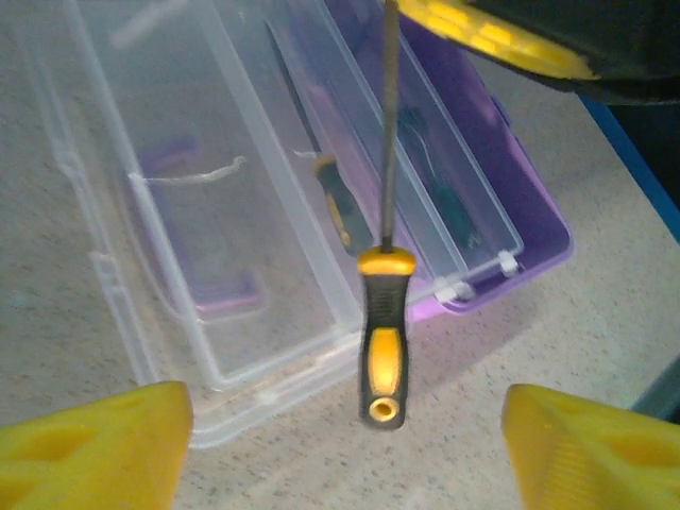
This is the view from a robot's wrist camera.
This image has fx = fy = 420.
Q: how far till the fingertips are even with the thin dark blade located at [295, 98]
A: 210 mm
Q: On which side, left or right, of the fingers is the black-and-yellow screwdriver located at [386, 265]?
A: Right
Q: How much lateral travel brings the tool tip in line with the thin dark blade located at [295, 98]?
A: 33 mm to the left
